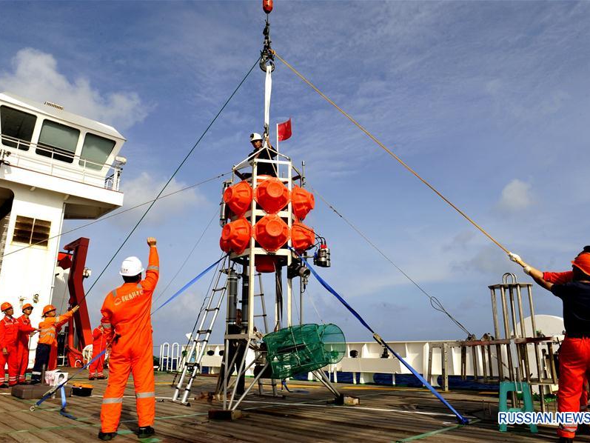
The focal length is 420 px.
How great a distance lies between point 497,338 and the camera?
687 cm

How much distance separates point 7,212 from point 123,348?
16242 mm

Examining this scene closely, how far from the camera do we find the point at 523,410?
6.08 meters

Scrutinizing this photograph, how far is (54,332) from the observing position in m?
11.0

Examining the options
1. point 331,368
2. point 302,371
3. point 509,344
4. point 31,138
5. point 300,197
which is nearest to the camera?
point 509,344

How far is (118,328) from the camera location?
5.78m

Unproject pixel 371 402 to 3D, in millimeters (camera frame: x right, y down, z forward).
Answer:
(1634, 3876, 9057)

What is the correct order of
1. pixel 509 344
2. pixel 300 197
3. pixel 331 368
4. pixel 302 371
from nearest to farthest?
1. pixel 509 344
2. pixel 302 371
3. pixel 300 197
4. pixel 331 368

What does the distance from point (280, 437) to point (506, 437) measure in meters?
2.92

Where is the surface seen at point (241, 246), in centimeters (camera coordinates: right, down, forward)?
(-110, 51, 876)

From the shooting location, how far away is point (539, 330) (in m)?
12.8

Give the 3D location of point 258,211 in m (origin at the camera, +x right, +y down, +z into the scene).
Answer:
(-0.75, -0.21, 8.80)

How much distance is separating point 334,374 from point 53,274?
38.5 ft

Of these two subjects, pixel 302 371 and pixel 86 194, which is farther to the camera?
pixel 86 194

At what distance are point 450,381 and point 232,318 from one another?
21.6m

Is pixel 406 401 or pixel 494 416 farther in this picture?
pixel 406 401

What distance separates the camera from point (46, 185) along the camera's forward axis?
17.0 metres

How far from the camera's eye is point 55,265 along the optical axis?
56.9ft

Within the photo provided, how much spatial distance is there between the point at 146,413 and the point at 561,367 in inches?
208

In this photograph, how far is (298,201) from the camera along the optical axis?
30.2ft

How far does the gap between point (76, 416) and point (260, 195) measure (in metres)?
5.06

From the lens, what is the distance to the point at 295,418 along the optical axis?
7.01 meters
